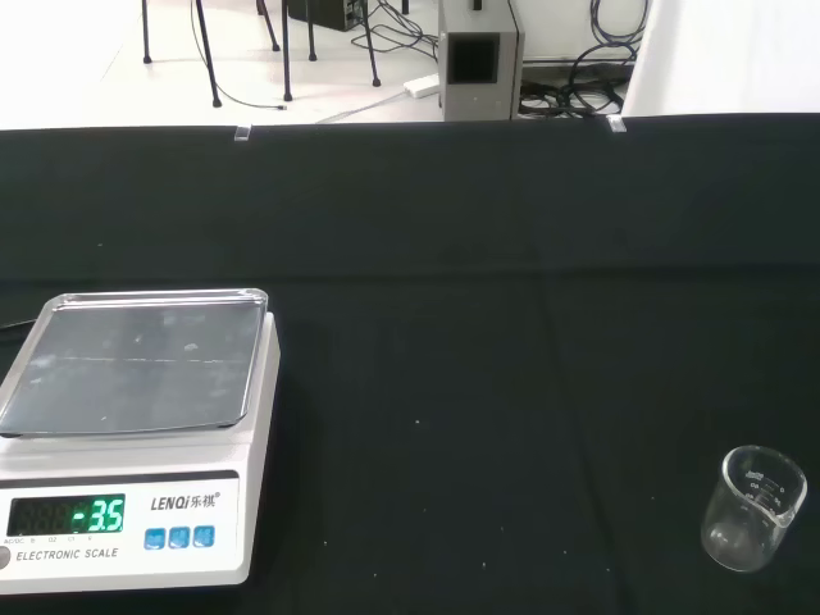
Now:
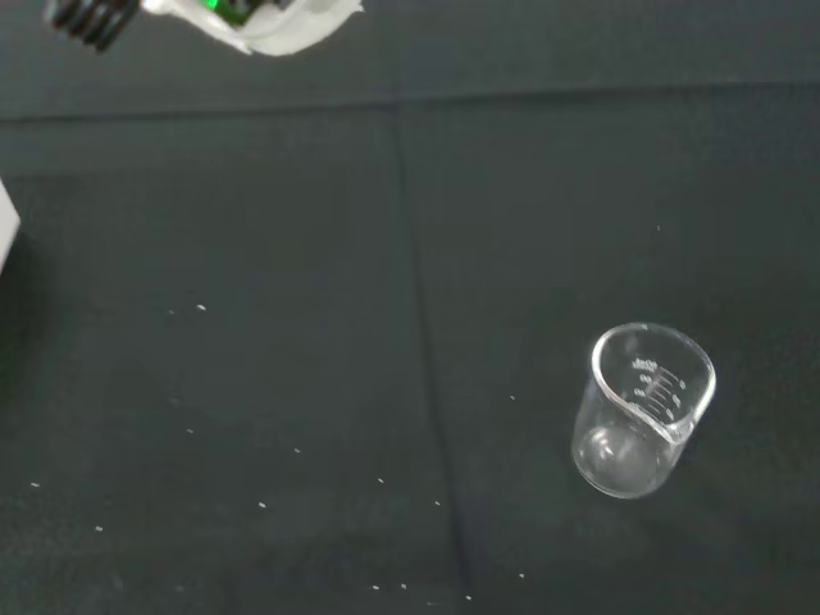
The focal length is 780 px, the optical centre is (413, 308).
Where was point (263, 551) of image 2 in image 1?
[488, 594]
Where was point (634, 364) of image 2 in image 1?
[747, 475]
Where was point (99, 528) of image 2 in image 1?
[374, 572]
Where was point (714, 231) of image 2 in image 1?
[792, 379]
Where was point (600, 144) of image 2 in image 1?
[699, 308]
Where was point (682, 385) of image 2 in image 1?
[782, 490]
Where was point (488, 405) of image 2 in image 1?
[635, 502]
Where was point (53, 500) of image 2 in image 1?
[340, 551]
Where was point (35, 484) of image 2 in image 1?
[325, 540]
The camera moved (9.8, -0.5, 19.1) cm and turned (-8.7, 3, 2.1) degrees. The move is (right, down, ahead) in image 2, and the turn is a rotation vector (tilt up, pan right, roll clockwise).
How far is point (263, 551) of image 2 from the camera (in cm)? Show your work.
In image 1: (488, 594)
Lens distortion: small
Without the rotation = (488, 594) rotated by (8.7, -3, -2.1) degrees = (452, 463)
Parallax in x = 452 - 263 = 189 px
Pixels from centre = 452 - 413 = 39 px
Depth = (focal length * move right - pixels from centre * move ahead) / parallax = (780 * 9.8 - 39 * 19.1) / 189 = (7644 - 744.9) / 189 = 6899.1 / 189 = 36.5 cm
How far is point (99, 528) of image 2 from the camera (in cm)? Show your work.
In image 1: (374, 572)
Lens distortion: small
Without the rotation = (374, 572) rotated by (8.7, -3, -2.1) degrees = (342, 448)
Parallax in x = 342 - 99 = 243 px
Pixels from centre = 342 - 413 = -71 px
Depth = (focal length * move right - pixels from centre * move ahead) / parallax = (780 * 9.8 - (-71) * 19.1) / 243 = (7644 - (-1356.1)) / 243 = 9000.1 / 243 = 37.0 cm
